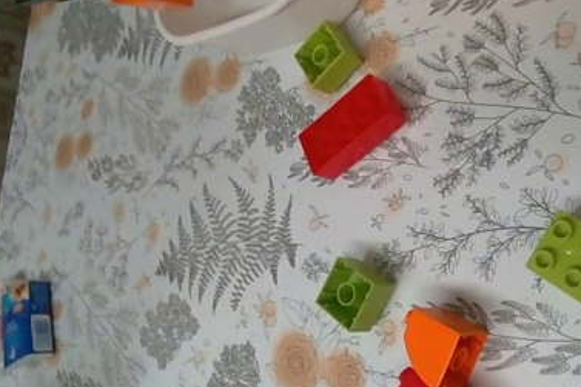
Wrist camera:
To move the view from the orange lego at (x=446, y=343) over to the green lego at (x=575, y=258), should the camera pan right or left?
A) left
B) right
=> B
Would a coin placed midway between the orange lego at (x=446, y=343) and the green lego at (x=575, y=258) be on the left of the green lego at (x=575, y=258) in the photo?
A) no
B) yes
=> B
